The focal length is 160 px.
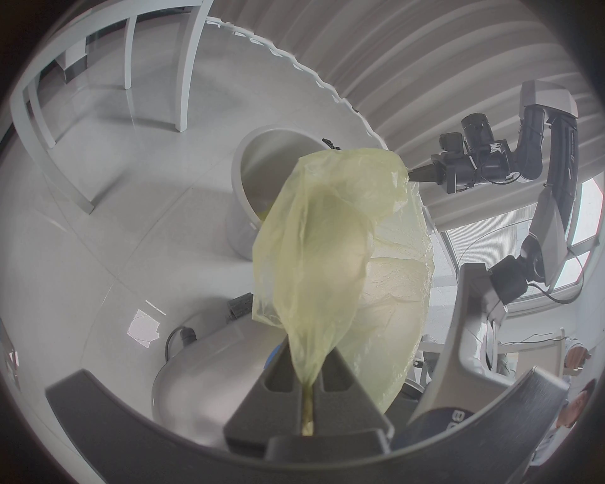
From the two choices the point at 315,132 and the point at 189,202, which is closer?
the point at 189,202

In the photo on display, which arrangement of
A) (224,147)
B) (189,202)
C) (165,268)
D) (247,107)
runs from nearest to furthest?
(165,268)
(189,202)
(224,147)
(247,107)

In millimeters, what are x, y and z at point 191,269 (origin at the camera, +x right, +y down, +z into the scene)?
(-250, 60, 324)

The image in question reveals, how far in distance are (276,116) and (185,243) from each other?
606 mm

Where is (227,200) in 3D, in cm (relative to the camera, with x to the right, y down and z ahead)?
(-19.6, -11.1, 40.5)

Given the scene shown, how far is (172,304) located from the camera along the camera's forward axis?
0.284 m

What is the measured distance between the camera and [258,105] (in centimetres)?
53.3

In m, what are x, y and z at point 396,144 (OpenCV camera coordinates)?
(0.733, -0.755, 1.032)

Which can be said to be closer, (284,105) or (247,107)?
(247,107)

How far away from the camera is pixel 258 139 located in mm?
221

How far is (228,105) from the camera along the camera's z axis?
45.9cm

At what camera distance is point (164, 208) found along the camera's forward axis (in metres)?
0.313

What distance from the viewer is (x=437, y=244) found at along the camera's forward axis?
4.876ft

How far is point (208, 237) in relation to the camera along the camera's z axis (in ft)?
1.183

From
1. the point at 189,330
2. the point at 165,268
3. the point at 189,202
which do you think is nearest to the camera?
the point at 189,330

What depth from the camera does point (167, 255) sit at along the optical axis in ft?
0.987

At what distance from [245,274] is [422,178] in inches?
17.53

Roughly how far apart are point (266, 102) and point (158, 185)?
22.23 inches

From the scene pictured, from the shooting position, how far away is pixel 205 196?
1.228ft

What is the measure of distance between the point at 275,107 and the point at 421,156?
3.684ft

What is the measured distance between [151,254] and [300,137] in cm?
39.4

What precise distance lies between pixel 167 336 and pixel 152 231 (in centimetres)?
23.5

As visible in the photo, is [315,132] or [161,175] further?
[315,132]
